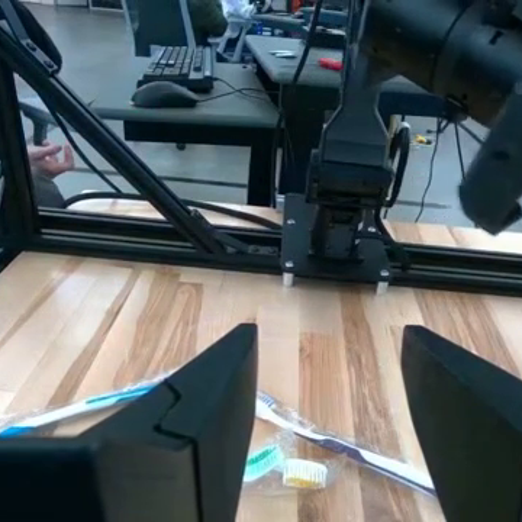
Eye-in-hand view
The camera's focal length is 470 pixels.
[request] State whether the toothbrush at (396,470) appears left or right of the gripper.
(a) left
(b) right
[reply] (b) right
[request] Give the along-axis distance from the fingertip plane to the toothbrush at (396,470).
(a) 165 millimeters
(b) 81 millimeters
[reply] (a) 165 millimeters
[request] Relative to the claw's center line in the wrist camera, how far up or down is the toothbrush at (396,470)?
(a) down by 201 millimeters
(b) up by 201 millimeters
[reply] (a) down by 201 millimeters
